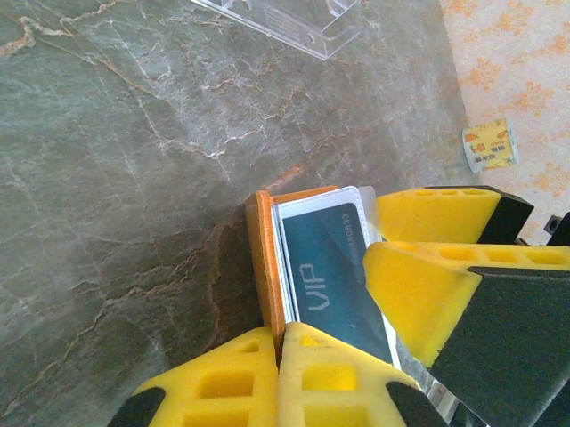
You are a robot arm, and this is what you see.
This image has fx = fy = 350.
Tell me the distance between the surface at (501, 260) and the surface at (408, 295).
about 30 millimeters
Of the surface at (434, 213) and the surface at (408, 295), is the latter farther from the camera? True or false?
false
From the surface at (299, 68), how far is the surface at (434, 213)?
about 123 millimeters
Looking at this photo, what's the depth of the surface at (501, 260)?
about 108 millimeters
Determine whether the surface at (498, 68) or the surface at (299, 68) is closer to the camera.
the surface at (299, 68)
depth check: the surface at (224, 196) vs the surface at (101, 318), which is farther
the surface at (224, 196)
